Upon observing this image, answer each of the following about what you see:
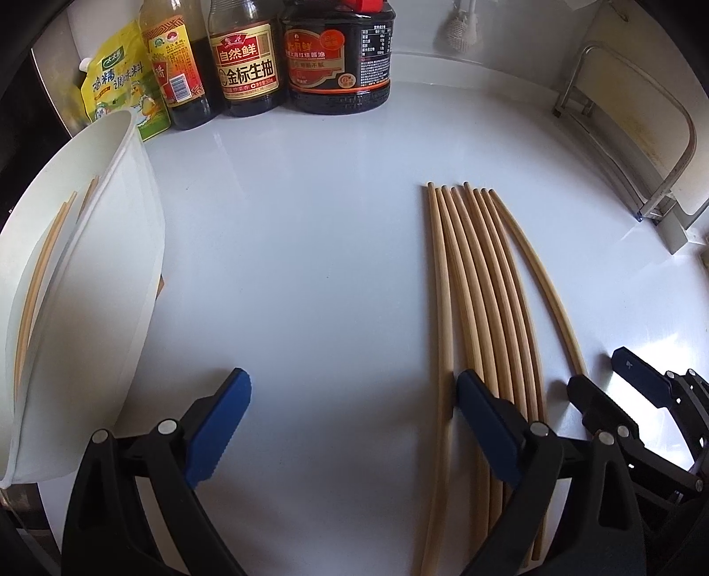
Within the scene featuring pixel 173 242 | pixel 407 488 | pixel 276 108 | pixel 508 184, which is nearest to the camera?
pixel 407 488

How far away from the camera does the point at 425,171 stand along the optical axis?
175mm

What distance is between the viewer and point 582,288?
0.452ft

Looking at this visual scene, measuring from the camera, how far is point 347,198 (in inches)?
6.39

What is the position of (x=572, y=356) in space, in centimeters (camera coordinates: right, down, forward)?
(12.9, 3.5, 11.9)

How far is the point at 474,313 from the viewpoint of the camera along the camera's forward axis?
127mm

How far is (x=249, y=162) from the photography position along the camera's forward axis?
0.181 m

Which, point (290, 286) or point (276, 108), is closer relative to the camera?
point (290, 286)

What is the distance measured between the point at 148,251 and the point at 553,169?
12.97 inches

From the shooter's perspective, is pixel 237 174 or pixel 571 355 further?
pixel 237 174

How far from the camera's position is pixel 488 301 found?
5.08 inches

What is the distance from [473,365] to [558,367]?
0.060 meters

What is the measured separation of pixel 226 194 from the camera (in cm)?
16.6

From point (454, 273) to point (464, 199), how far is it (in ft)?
0.202

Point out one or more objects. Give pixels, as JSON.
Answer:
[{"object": "white tub", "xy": [89, 310]}]

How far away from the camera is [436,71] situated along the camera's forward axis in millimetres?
238

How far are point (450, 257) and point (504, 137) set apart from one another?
0.593 feet

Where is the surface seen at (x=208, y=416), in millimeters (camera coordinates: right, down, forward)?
(-48, 40, 75)
